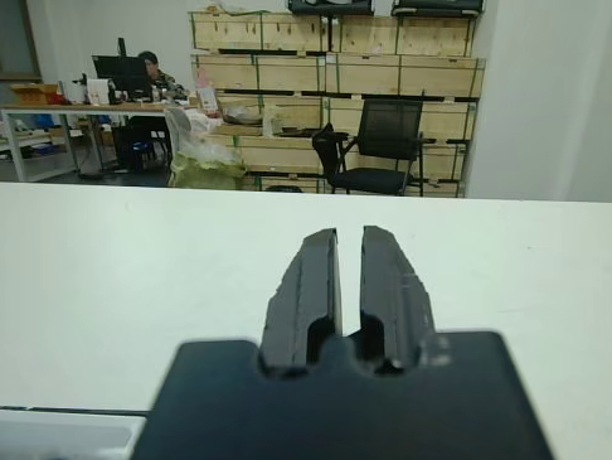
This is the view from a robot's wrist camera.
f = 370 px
**depth of the spot at (501, 319)
1: 0.465 meters
2: 0.292 meters
3: 0.739 meters**
2

**Tell me if the spot at (249, 311) is nearer to the camera than 0.13 meters.
1: No
2: Yes**
1

**Please report the distance between the lens and the spot at (58, 324).
1: 0.314 meters
2: 0.209 meters**
1

**Say the depth of the spot at (518, 230).
1: 0.487 meters
2: 0.251 meters**
1

